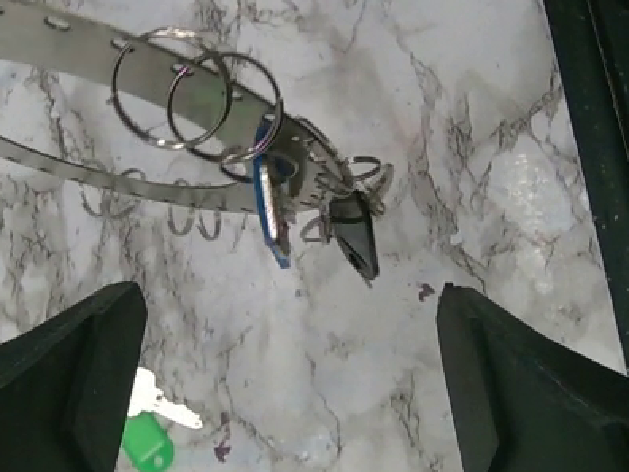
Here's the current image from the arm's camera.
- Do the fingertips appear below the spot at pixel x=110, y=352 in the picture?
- Nope
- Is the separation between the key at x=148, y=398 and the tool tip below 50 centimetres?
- Yep
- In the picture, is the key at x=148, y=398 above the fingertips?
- Nope
